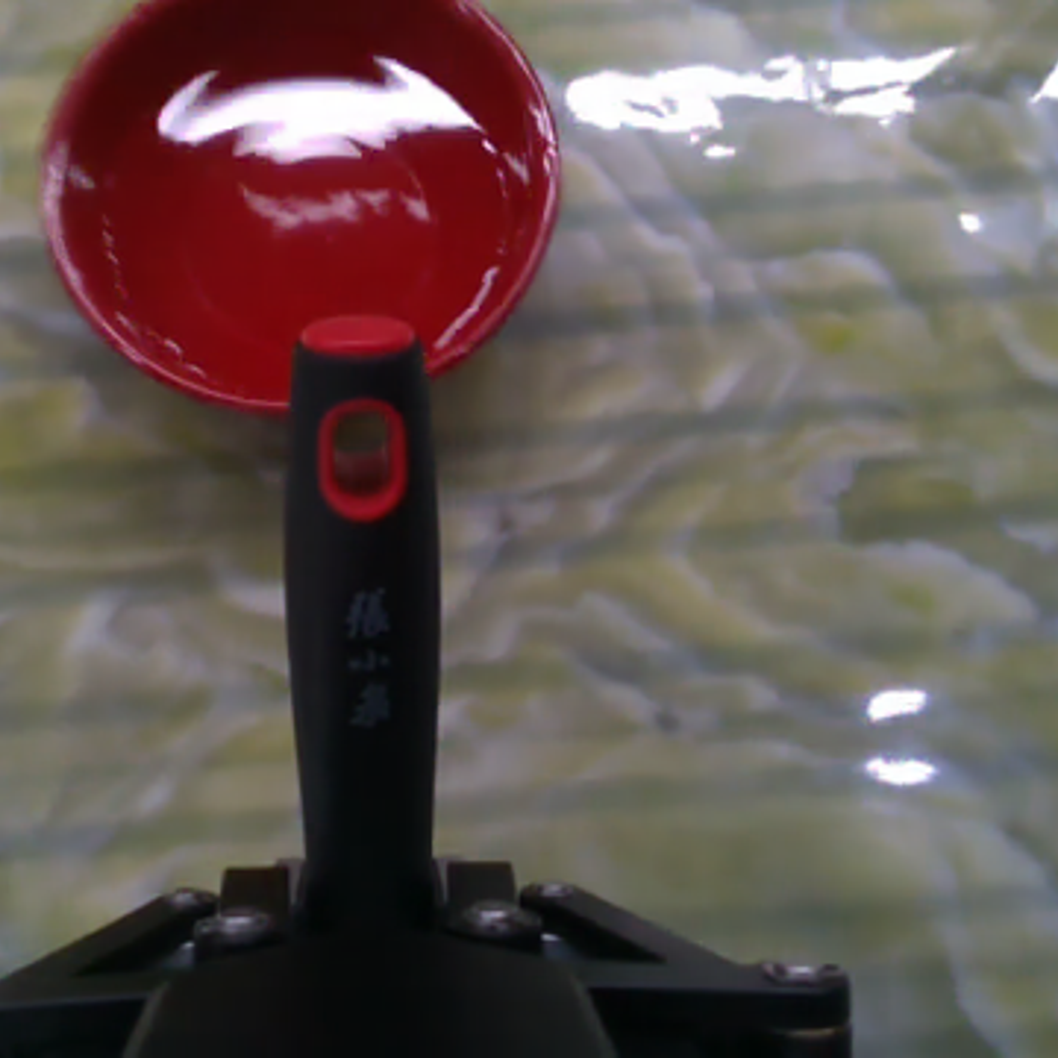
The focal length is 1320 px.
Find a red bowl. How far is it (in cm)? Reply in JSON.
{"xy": [304, 157], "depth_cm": 46.2}
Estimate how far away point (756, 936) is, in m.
0.409
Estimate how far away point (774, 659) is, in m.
0.429
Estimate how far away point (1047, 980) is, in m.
0.404
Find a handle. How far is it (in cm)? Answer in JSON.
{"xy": [362, 468], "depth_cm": 14.0}
